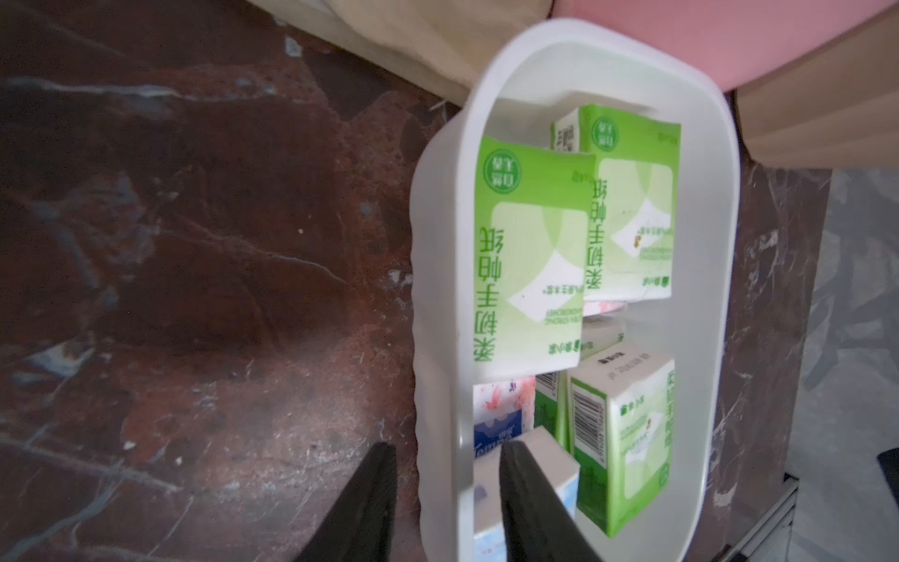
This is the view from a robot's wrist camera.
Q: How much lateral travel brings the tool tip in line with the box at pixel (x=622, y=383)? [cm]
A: It comes to 7.9 cm right.
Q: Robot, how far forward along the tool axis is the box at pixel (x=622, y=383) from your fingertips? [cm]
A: 4.4 cm forward.
